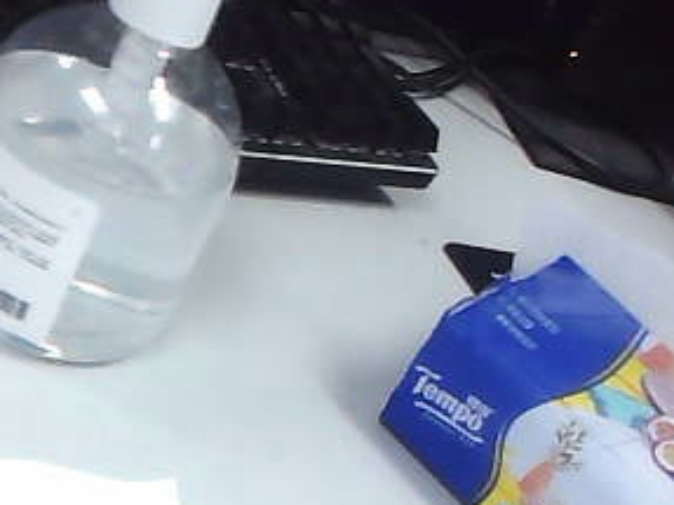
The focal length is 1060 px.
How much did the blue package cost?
I can't tell from the photo.
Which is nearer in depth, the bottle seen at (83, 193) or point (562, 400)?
The bottle seen at (83, 193).
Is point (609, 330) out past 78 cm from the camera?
No.
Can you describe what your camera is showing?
A white surface holds a clear pump bottle of transparent liquid, a blue Tempo package with colorful fruit designs, and some black objects and cables at the back.
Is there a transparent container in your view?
Yes, there is.
